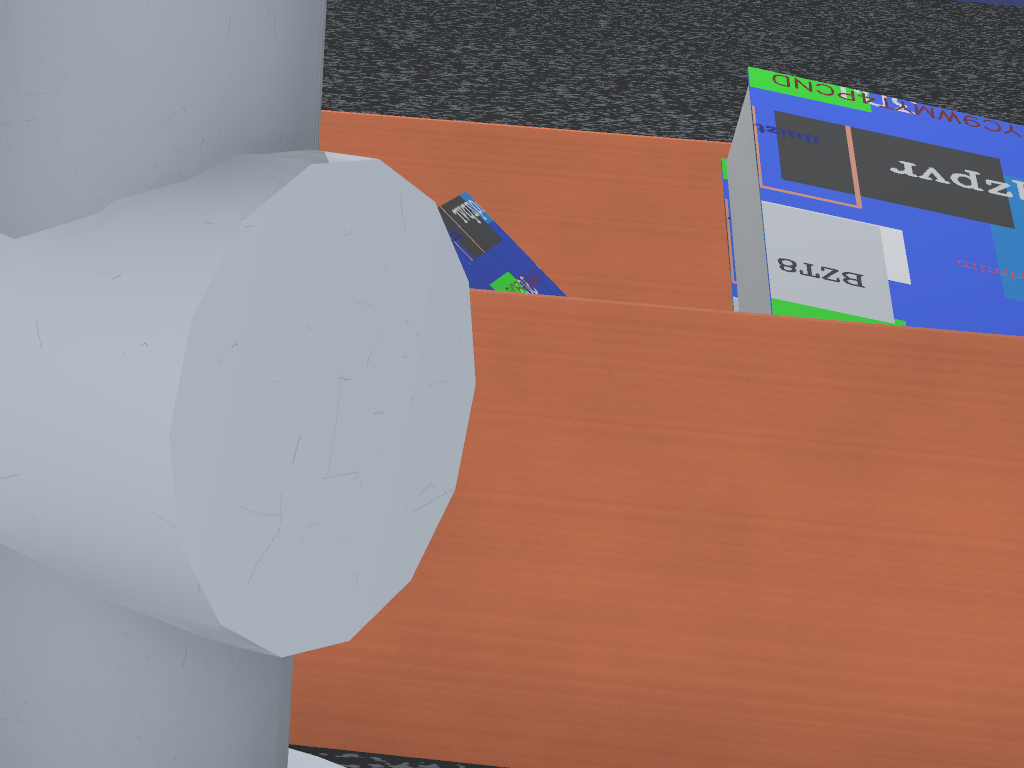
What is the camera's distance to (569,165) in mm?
1365

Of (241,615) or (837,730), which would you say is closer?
(241,615)

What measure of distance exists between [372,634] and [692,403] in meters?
0.10

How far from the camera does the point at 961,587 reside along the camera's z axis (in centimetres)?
96.2

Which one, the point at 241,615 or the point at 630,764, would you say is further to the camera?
the point at 630,764

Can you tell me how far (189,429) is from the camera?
0.73m

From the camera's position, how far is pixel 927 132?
1.21m

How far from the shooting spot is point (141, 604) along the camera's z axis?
0.76 m

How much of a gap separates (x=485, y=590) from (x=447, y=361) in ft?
0.63

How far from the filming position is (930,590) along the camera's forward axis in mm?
964

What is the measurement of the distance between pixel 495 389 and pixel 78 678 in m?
0.23

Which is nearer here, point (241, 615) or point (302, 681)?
point (241, 615)

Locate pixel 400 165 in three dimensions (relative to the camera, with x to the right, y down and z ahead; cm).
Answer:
(-3.9, -7.6, 137.6)

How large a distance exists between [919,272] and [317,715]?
0.24 metres

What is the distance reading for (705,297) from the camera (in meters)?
1.36

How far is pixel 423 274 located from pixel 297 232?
4.4cm

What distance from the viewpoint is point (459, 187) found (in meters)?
1.37

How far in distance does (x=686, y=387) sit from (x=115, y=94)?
0.25 m

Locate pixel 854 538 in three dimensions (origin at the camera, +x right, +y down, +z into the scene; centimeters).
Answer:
(8.4, 3.8, 96.5)

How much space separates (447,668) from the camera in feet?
3.24

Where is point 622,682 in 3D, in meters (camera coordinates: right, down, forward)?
(0.028, 0.075, 0.981)
